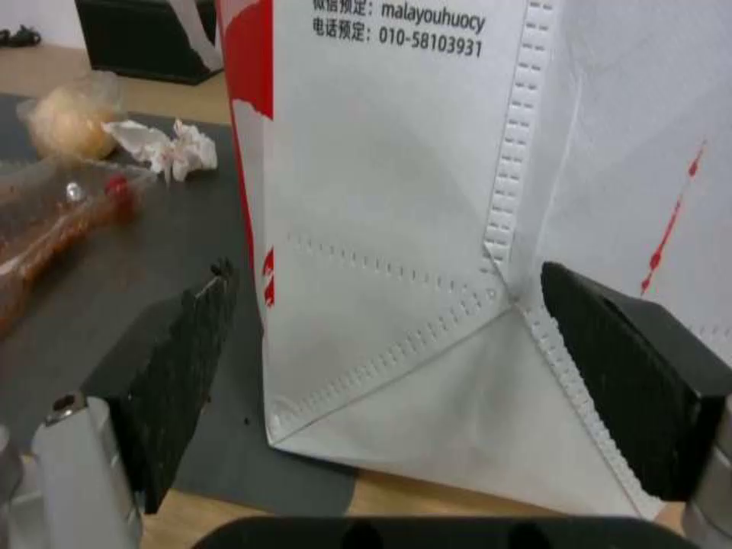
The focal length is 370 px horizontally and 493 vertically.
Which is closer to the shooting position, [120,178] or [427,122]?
[427,122]

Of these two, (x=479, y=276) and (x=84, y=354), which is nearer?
(x=479, y=276)

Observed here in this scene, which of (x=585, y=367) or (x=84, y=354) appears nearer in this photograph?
(x=585, y=367)

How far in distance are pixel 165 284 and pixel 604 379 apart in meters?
0.285

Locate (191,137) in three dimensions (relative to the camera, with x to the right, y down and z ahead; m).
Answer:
(-0.195, -0.117, 0.414)

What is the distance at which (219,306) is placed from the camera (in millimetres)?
106

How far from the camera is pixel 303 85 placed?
13.1 centimetres

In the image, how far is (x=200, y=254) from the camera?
310mm

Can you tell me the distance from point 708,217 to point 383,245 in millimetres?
108

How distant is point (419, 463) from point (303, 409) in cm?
6.1

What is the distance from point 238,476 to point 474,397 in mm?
123

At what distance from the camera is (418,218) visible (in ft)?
0.448

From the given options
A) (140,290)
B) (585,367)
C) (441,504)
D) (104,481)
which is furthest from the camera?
(140,290)

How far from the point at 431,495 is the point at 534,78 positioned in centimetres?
15.4

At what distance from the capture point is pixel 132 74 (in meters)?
0.659

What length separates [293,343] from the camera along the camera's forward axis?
17.5 centimetres

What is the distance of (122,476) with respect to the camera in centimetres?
7.0

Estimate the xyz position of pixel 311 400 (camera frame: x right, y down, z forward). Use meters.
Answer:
(-0.027, 0.046, 0.185)

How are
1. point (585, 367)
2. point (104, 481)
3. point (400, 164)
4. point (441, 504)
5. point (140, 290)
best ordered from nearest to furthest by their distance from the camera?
1. point (104, 481)
2. point (585, 367)
3. point (400, 164)
4. point (441, 504)
5. point (140, 290)

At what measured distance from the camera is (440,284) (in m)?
0.143

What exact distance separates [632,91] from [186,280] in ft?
0.932

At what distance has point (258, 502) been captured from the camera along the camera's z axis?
0.183 metres

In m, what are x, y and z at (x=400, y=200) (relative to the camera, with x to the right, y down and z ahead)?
(0.013, -0.021, 0.136)
